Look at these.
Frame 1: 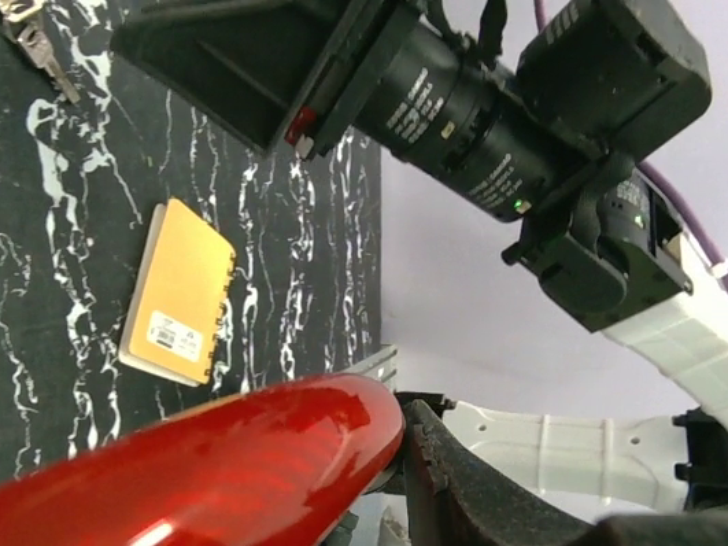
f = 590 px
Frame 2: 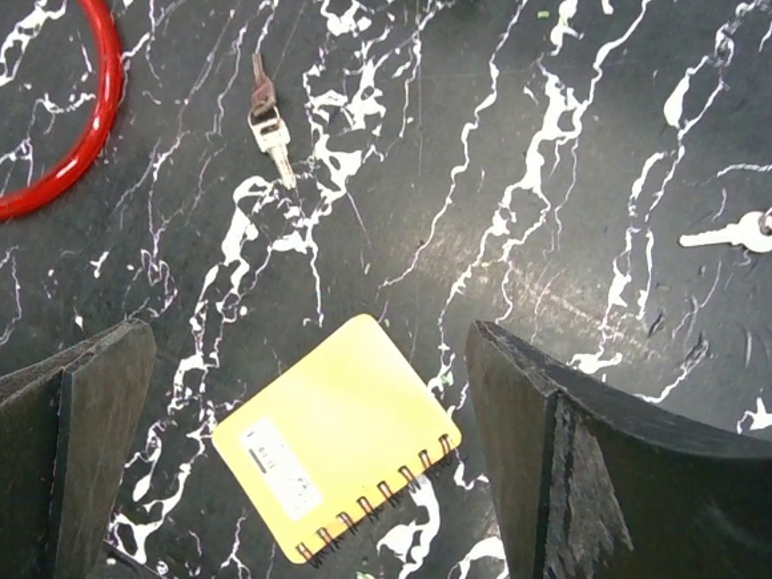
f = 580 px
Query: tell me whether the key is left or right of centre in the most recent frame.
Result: right
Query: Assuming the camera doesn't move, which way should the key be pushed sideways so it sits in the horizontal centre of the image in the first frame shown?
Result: right
